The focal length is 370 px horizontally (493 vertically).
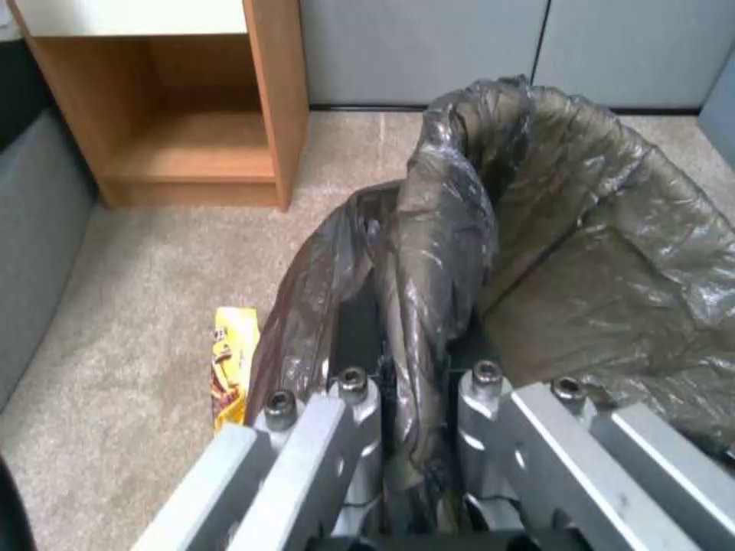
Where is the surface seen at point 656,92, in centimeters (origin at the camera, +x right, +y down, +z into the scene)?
(70.3, -34.2, 90.3)

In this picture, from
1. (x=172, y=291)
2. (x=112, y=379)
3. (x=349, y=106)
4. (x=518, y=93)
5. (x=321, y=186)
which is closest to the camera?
(x=518, y=93)

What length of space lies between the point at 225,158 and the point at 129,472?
492mm

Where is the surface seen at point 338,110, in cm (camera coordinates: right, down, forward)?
(-7.6, -34.1, 100.8)

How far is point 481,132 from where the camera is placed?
0.587ft

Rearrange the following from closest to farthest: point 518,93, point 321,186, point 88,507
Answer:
point 518,93 → point 88,507 → point 321,186

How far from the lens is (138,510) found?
49.9cm

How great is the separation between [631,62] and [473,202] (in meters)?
0.993

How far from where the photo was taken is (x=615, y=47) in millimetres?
856

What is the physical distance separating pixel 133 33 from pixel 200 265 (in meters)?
0.309

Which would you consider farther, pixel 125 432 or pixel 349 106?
pixel 349 106

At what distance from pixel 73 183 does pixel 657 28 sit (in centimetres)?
124.6

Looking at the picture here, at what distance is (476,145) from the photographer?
0.591 ft

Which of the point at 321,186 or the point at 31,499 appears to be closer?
the point at 31,499

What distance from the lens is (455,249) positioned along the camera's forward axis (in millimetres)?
130

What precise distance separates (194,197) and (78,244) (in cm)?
22.5

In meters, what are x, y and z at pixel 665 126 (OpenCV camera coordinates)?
(0.736, -0.284, 0.917)

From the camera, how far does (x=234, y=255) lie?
0.742 metres

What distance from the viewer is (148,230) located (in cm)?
78.1

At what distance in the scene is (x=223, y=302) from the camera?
680mm

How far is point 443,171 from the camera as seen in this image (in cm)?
15.0

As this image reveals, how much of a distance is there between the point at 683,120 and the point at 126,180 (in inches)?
51.68

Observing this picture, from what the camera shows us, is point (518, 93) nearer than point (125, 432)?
Yes
